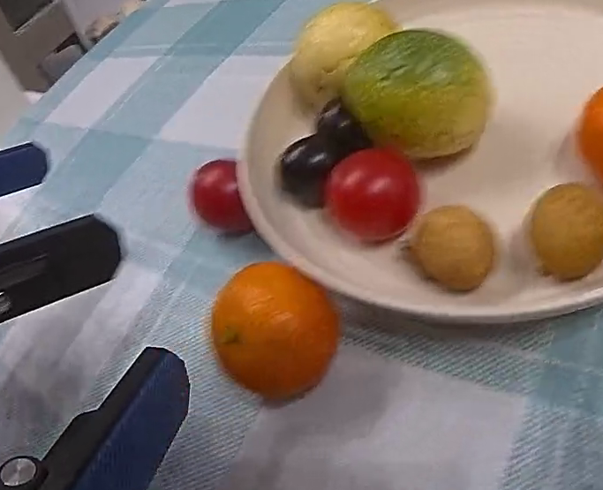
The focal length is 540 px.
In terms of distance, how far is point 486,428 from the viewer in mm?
138

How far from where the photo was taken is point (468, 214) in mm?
152

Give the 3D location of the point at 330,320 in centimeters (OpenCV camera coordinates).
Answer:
(0.8, 2.1, 15.2)

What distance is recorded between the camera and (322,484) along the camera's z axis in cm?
14.7

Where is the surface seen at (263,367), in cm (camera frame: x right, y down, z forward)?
(-1.1, 3.4, 14.9)

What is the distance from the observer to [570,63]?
20.6 centimetres

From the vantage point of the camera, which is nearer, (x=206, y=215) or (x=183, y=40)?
(x=206, y=215)

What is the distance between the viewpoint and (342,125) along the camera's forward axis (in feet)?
0.657

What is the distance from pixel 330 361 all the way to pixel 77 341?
0.411ft

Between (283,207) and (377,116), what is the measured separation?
1.90 inches

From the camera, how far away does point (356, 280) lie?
17.3 cm

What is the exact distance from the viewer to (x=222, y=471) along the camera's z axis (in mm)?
161

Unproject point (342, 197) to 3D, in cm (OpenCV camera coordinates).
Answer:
(1.3, -1.5, 17.5)

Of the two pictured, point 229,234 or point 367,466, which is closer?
point 367,466

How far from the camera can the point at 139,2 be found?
176.5cm

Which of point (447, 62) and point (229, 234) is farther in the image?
point (229, 234)

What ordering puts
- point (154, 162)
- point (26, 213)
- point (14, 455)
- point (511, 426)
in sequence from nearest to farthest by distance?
1. point (511, 426)
2. point (14, 455)
3. point (154, 162)
4. point (26, 213)

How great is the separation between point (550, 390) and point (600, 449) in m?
0.023

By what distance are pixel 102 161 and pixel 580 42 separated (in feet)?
0.872

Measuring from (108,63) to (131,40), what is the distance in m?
0.031

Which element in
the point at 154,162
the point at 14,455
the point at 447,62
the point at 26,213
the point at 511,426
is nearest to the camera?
the point at 511,426

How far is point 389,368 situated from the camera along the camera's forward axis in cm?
16.2

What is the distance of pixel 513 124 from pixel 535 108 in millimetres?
13
